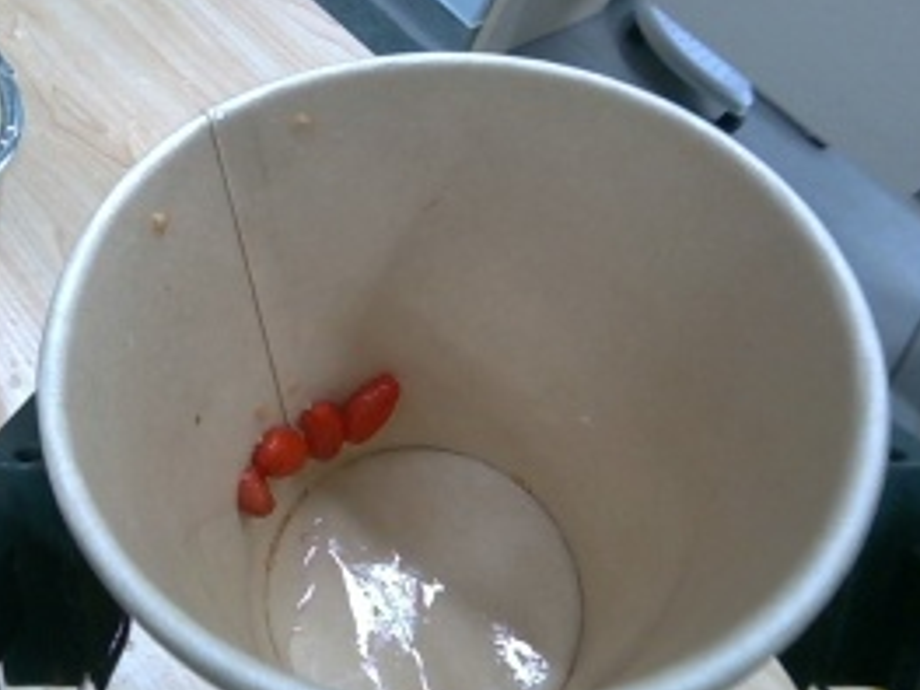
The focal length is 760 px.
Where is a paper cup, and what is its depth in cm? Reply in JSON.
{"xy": [466, 222], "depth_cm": 11.2}
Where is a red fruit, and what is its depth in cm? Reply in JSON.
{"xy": [369, 408], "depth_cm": 14.4}
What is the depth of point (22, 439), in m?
0.08
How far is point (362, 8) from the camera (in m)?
1.58
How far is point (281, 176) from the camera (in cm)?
9.6
